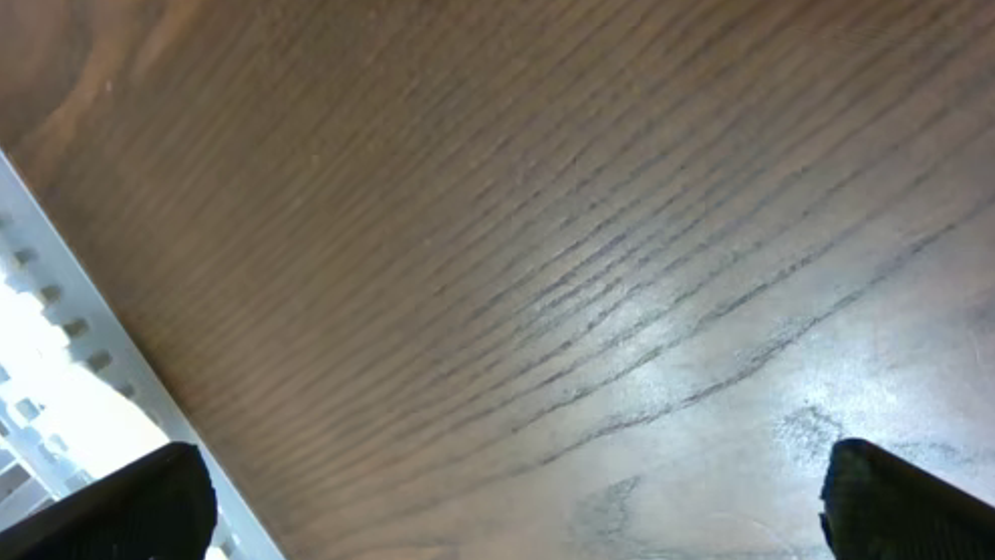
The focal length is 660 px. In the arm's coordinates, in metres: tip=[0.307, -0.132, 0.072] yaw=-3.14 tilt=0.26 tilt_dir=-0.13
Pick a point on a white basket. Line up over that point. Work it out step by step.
White basket: pixel (17, 393)
Where the gripper would land: (589, 269)
Gap right in the picture ≈ -0.167 m
Gap up in the picture ≈ -0.046 m
Picture right, in the arm's axes = (cos(yaw), sin(yaw)) = (cos(-3.14), sin(-3.14)) = (-1.000, -0.002)
Picture up, in the arm's axes = (-sin(yaw), cos(yaw)) = (0.002, -1.000)
Move = gap right × picture right + gap up × picture up = -0.167 × (-1.000, -0.002) + (-0.046) × (0.002, -1.000) = (0.167, 0.046) m
New position = tip + move = (0.307, -0.132) + (0.167, 0.046) = (0.474, -0.086) m
Distance to move = √(0.167² + 0.046²) = 0.173 m
Lined up before moving (within 0.02 m)? 0.173 ≥ 0.02, so no
